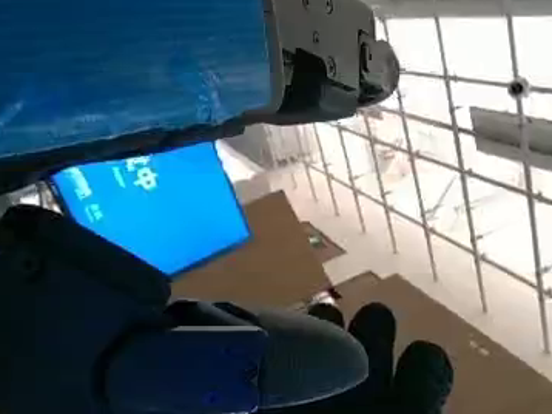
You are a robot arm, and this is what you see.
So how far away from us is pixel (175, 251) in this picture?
roughly 131.6 centimetres

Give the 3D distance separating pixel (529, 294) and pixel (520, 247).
roughly 27.1 centimetres

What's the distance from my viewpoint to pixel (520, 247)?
roughly 349.7 centimetres

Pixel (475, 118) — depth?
roughly 348.0 centimetres

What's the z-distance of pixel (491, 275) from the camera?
roughly 370.9 centimetres

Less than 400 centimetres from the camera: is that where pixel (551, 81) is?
yes

